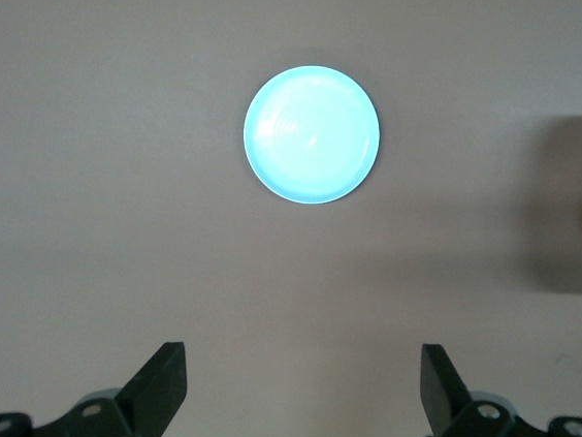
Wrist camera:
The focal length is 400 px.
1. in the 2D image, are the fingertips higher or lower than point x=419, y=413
In the 2D image, the fingertips appear higher than point x=419, y=413.
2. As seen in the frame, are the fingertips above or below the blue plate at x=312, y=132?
In the frame, the fingertips are below the blue plate at x=312, y=132.
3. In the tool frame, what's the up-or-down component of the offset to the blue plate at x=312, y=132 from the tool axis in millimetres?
Just 142 millimetres up.
